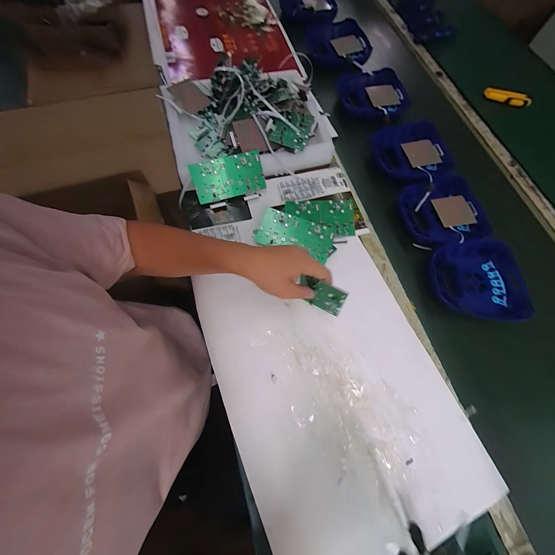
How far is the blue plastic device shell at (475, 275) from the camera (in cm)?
48.1
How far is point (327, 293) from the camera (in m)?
0.392
